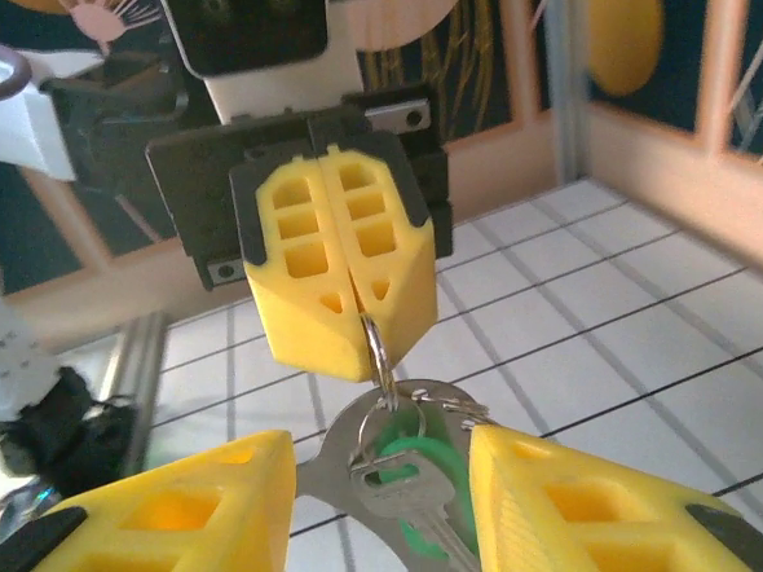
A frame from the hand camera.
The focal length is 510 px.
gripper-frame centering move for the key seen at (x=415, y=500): 9 mm to the right, 36 mm down.
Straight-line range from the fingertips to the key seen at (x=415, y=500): 42 mm.
